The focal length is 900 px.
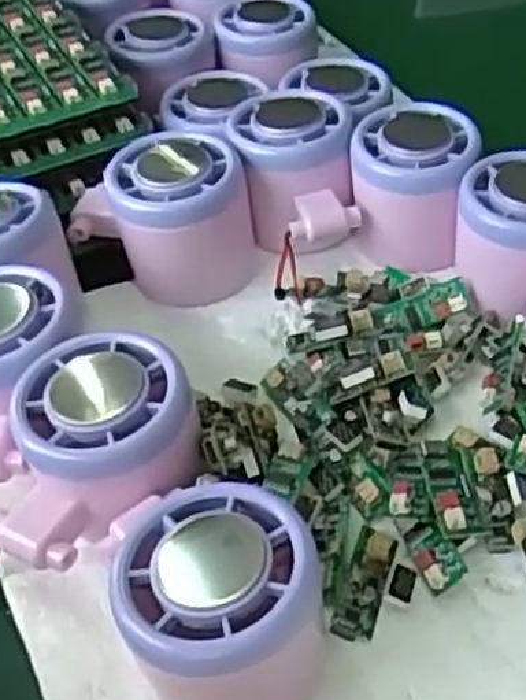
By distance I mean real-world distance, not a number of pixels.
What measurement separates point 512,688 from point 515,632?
0.019 m

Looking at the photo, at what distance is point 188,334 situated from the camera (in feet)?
1.283

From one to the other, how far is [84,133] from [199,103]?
0.056 m

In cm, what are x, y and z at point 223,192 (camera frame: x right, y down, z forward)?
(-1.4, -6.3, 37.1)

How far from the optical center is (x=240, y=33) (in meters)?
0.492

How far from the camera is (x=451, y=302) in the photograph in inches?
14.30

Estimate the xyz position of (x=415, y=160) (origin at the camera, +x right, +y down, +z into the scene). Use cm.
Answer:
(6.4, -7.7, 36.7)

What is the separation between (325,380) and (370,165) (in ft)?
0.309

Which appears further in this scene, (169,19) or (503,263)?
(169,19)

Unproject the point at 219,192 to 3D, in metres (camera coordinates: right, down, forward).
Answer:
(-0.015, -0.063, 0.370)

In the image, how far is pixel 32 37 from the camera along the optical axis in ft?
1.507

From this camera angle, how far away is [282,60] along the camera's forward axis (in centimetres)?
48.0

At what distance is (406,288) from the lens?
0.375 meters

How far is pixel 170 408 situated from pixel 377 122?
0.168m

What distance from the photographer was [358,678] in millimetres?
275

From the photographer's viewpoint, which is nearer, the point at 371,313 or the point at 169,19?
the point at 371,313

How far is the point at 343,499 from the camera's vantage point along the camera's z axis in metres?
0.312

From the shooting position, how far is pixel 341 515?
30.8cm

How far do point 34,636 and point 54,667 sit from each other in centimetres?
1.6

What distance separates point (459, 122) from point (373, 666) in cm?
22.7
